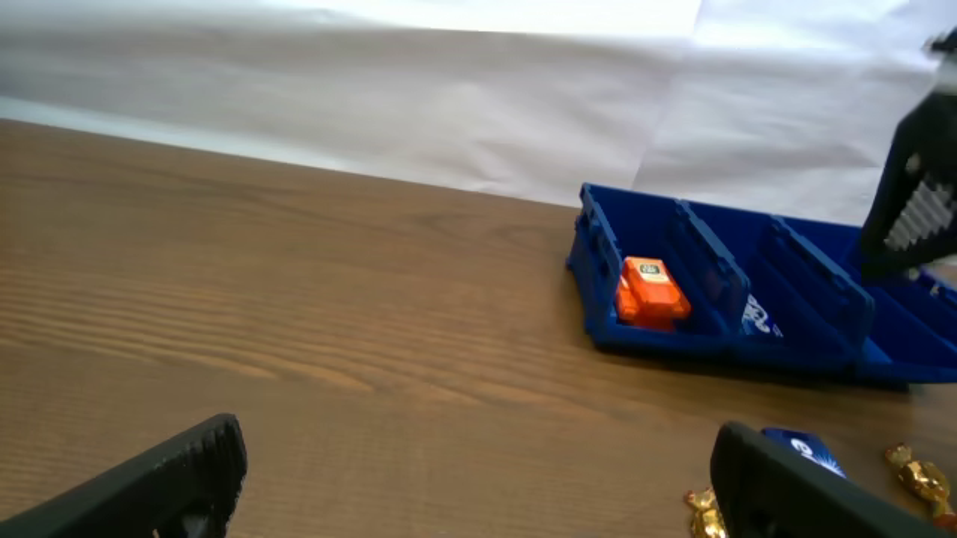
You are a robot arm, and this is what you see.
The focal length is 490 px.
How far do I shift left or right to line up with the gold candy near <921, 477>? Tell me briefly.

Approximately 28.6 cm right.

Operator here: in the gripper camera, should I jog up or down to aim at the gold candy near <921, 477>? Tell me briefly.

Down from the camera's view.

Determine the axial distance between the fingertips and the gold candy near <921, 477>. Tell me briefly.

17.0 cm ahead.

